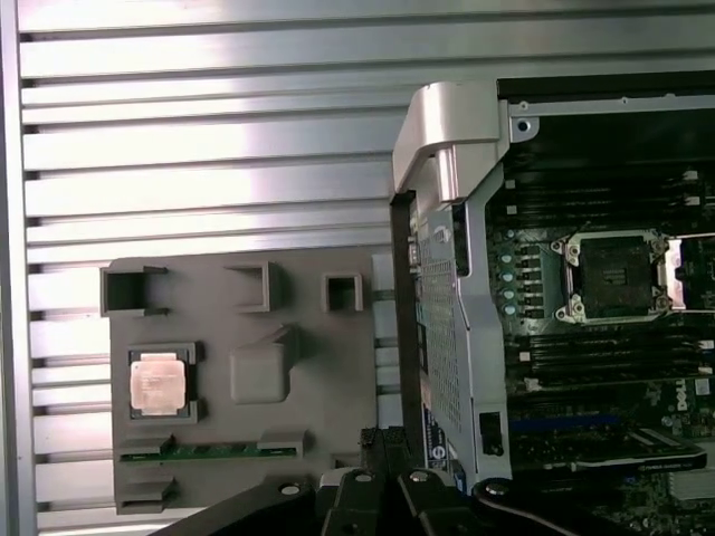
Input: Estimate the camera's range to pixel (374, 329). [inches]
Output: 14.8 in
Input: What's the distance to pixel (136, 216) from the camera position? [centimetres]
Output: 37.6 cm
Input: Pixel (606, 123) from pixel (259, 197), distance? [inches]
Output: 10.2 in
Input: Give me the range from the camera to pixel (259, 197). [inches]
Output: 14.8 in
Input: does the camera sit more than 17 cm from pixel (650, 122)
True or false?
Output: true
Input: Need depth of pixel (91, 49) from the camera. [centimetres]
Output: 37.8 cm
